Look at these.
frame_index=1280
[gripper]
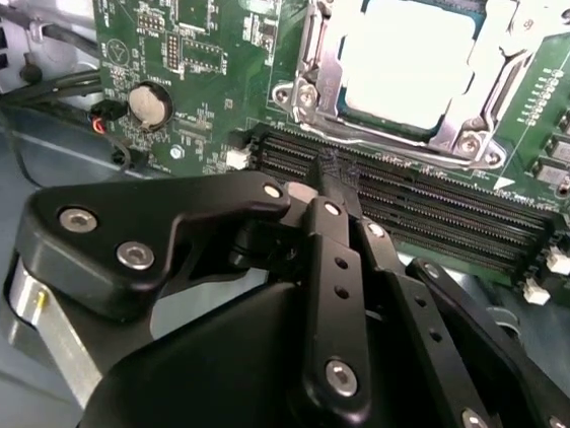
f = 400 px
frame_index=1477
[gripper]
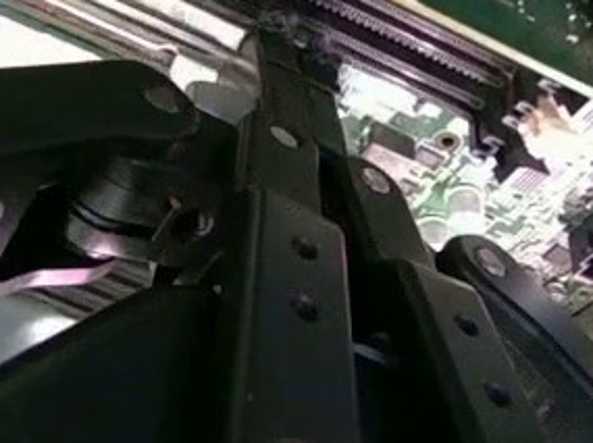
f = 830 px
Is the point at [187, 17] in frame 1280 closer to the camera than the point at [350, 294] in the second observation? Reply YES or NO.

NO

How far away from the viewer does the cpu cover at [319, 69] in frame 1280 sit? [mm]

161

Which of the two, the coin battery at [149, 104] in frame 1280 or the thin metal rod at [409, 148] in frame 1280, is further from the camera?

coin battery

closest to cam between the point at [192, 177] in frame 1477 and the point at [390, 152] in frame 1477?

point at [192, 177] in frame 1477

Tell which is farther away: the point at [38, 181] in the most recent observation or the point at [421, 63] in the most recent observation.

point at [421, 63] in the most recent observation

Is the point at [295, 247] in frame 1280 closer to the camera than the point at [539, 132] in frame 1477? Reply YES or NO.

YES

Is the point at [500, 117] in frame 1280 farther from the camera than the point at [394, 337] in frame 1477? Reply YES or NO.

YES

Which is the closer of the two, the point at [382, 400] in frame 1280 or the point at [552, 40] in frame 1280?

point at [382, 400] in frame 1280

